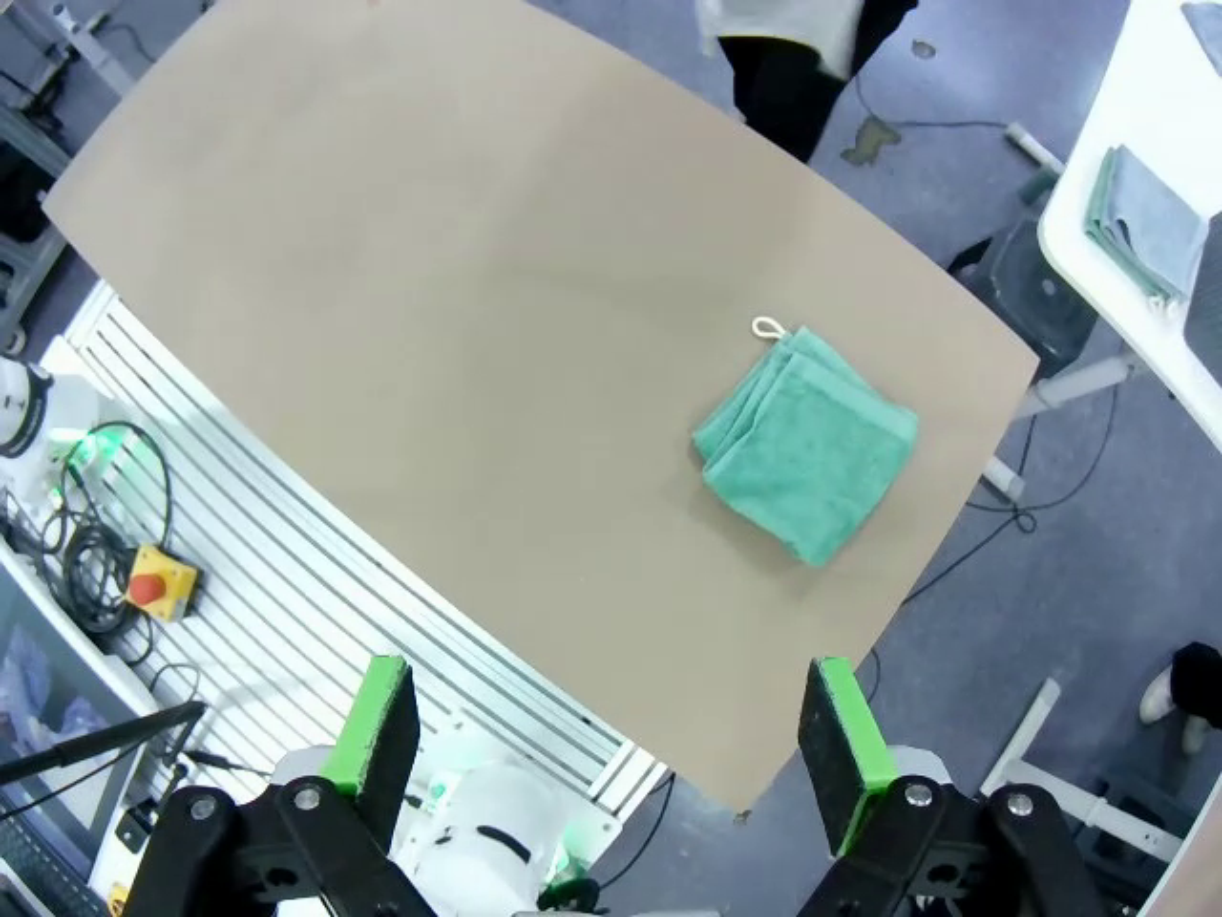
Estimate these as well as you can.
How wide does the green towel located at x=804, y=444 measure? 17.3cm
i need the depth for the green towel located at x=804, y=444 64.2cm
